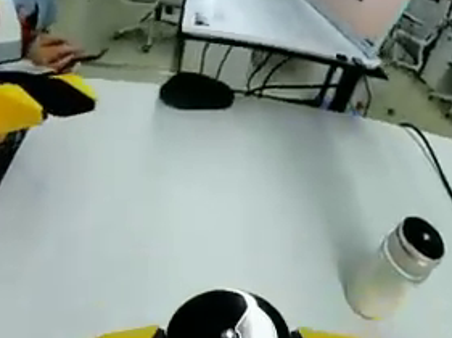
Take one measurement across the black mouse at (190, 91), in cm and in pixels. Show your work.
True size ≈ 10.0 cm
Opposite edges: (161, 88), (233, 96)
Size in pixels = √((233 - 161)² + (96 - 88)²) = 72 px
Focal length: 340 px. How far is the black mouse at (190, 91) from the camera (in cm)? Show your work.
Distance = focal length × true size / size in pixels = 340 × 10.0 / 72 = 47.2 cm
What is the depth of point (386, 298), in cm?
24.0
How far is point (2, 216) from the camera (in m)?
0.253
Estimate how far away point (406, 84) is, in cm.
329.0
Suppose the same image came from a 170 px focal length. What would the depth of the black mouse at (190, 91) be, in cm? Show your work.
Distance = focal length × true size / size in pixels = 170 × 10.0 / 72 = 23.6 cm
